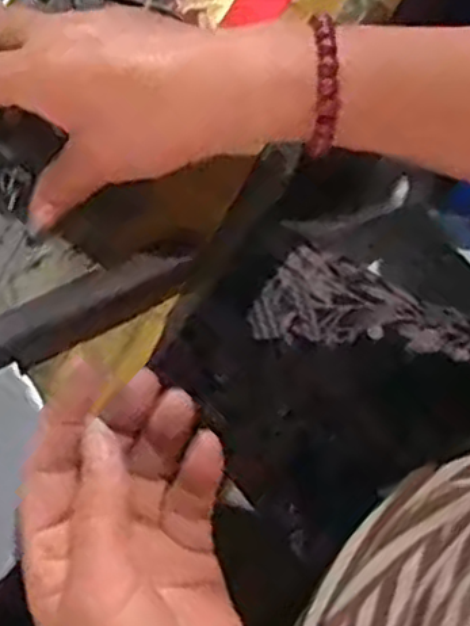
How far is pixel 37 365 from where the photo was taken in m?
0.405

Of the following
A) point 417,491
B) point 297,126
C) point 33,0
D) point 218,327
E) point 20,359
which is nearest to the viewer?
point 297,126

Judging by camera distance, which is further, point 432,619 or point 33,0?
point 33,0

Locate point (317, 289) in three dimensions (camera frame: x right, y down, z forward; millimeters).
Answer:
(53, -16, 578)

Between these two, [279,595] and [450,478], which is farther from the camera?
[279,595]

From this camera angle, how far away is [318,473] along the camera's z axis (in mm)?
580

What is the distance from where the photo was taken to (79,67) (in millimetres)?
357

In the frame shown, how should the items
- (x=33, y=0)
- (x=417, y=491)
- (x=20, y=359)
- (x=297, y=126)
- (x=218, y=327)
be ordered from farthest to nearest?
(x=218, y=327)
(x=417, y=491)
(x=33, y=0)
(x=20, y=359)
(x=297, y=126)

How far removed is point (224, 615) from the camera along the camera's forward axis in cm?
34.6

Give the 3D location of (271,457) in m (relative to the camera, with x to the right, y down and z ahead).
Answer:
(0.023, 0.092, 0.580)

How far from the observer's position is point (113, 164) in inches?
14.94

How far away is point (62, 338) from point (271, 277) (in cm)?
20.2

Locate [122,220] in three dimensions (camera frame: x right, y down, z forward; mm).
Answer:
(-55, -45, 426)

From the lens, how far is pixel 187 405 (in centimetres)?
35.3

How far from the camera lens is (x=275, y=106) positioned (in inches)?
13.70

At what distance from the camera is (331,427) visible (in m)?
0.573

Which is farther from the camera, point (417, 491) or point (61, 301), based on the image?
point (417, 491)

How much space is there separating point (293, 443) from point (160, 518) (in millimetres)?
222

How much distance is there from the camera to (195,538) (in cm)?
36.7

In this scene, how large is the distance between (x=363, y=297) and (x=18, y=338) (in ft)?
0.876

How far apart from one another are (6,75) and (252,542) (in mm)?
361

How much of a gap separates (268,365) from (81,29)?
0.873ft

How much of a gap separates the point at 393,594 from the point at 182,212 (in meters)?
0.222
